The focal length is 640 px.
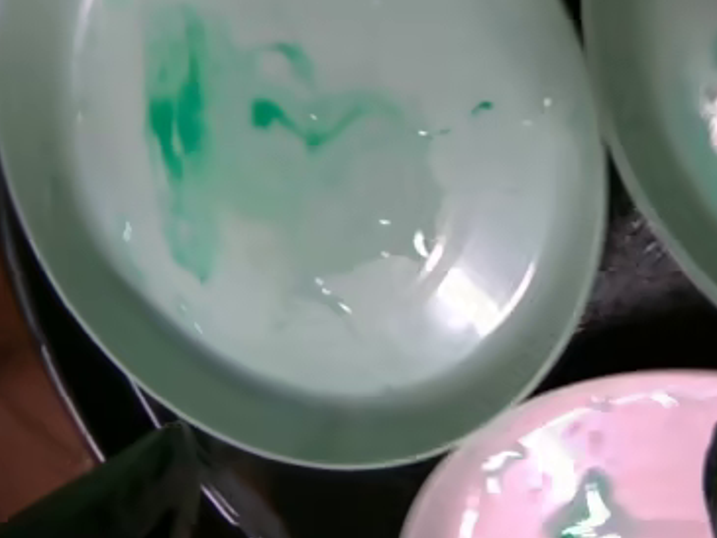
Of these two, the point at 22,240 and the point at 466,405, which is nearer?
the point at 466,405

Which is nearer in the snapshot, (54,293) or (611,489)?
(611,489)

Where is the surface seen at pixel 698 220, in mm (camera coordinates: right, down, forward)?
(79, -11, 139)

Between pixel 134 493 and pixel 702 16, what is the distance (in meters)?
0.133

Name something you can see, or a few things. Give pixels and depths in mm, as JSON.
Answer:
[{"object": "smeared plate", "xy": [291, 169], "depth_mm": 192}]

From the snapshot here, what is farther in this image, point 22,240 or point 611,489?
point 22,240

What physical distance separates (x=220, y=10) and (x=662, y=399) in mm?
159

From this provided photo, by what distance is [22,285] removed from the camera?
25.6 centimetres

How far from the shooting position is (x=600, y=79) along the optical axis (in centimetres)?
12.8

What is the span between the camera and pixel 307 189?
192 millimetres

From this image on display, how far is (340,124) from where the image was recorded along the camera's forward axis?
7.06 inches

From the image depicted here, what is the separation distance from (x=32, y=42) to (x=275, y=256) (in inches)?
3.73

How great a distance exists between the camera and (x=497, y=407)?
0.570 feet

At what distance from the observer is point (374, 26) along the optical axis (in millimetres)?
164

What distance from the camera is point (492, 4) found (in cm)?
14.6

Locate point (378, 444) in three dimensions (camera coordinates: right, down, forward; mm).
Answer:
(7, 55, 204)

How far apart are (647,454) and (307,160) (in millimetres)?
128

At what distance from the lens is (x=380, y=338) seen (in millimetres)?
199
